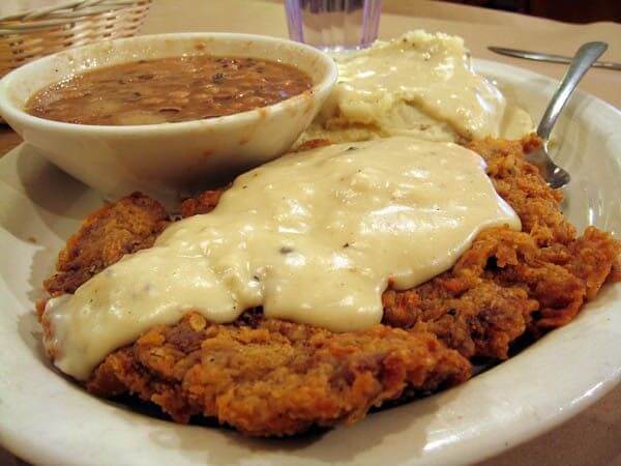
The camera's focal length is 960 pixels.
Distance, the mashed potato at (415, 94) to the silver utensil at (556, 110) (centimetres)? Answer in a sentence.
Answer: Between the mashed potato at (415, 94) and the silver utensil at (556, 110), the distance is 7.7cm.
